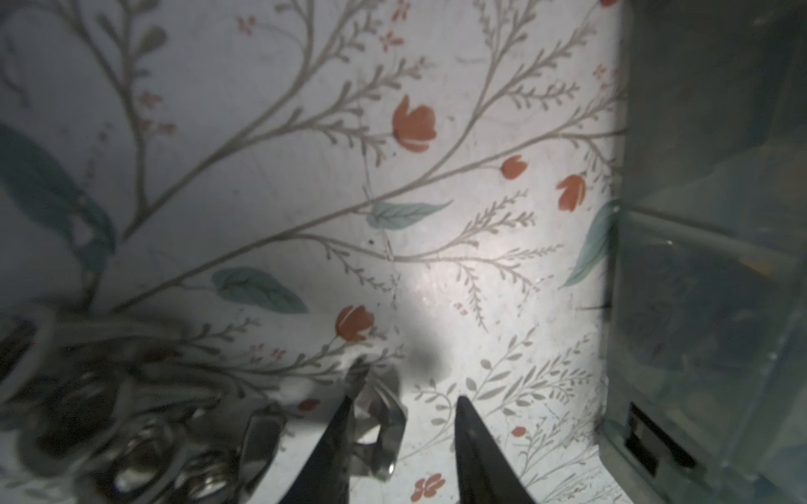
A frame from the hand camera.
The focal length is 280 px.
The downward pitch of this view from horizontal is 61°.
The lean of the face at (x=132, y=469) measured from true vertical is 50°.
